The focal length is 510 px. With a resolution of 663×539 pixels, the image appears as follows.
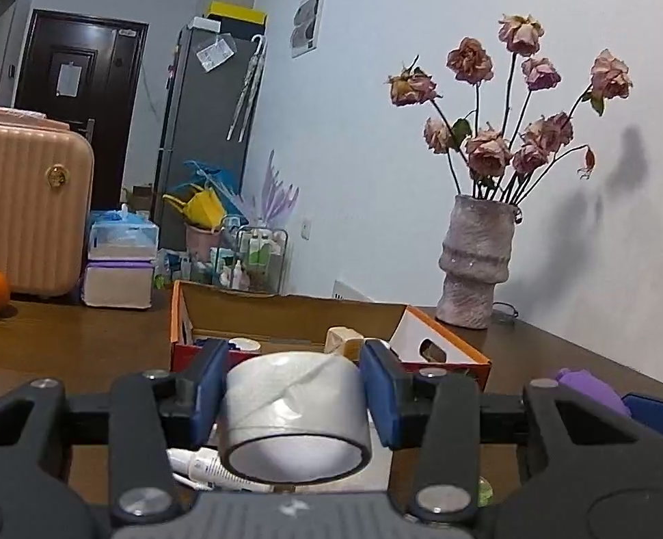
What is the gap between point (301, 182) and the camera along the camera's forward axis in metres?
2.33

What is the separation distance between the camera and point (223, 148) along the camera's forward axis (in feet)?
10.40

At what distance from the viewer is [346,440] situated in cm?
11.5

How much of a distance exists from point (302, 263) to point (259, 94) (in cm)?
142.3

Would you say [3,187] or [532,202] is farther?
[532,202]

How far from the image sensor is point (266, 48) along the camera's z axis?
3049 mm

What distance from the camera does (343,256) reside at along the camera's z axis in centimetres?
189.4

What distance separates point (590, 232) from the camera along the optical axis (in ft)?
2.98

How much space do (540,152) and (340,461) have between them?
30.67 inches

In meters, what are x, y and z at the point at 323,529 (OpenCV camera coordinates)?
(-0.001, 0.033, 0.058)

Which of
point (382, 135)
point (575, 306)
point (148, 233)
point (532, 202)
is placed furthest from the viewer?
point (382, 135)

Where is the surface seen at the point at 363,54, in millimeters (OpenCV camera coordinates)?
(133, -822, 1841)

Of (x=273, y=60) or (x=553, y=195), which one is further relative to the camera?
(x=273, y=60)

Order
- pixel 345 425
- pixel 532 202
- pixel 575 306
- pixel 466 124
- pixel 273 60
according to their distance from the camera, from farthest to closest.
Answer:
pixel 273 60 > pixel 532 202 > pixel 575 306 > pixel 466 124 > pixel 345 425

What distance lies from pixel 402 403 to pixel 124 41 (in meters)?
5.00

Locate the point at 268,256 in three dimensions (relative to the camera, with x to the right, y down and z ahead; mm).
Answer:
(-284, -60, 2313)

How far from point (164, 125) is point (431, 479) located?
331.6 cm

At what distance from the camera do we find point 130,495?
0.06 metres

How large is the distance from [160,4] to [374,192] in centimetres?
378.8

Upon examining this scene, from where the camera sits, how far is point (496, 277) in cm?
89.2

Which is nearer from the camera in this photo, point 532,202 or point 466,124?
point 466,124

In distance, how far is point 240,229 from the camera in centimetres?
231.6

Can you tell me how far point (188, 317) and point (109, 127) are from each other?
4.37 metres
